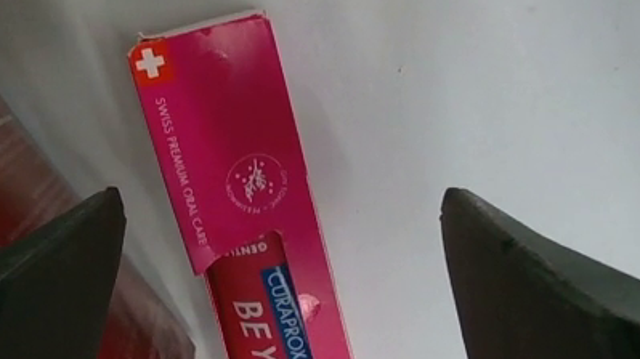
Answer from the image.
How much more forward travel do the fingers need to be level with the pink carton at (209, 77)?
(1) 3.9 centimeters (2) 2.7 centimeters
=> 2
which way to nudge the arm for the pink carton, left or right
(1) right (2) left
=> 2
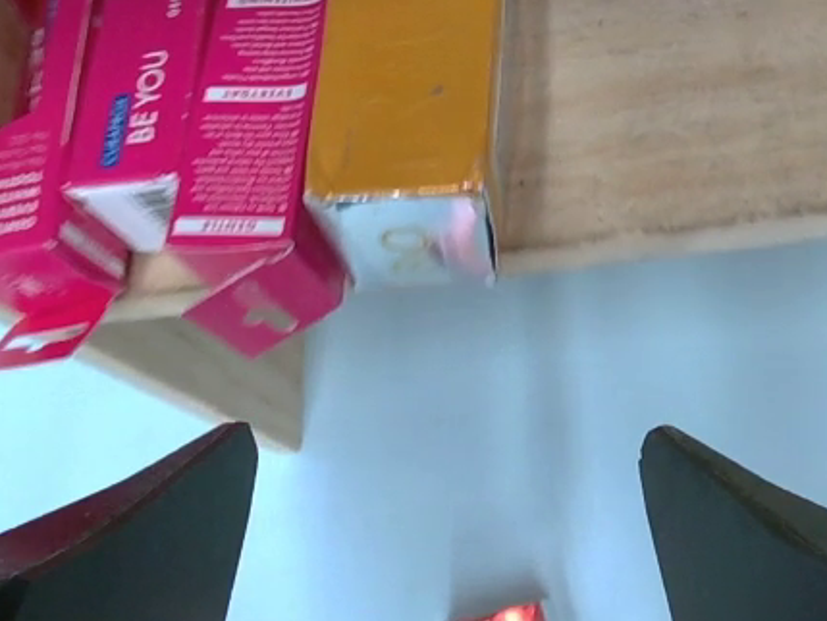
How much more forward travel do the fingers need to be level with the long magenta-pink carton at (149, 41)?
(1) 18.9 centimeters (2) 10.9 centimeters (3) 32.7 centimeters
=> 2
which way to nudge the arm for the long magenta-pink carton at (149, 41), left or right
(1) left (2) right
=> 1
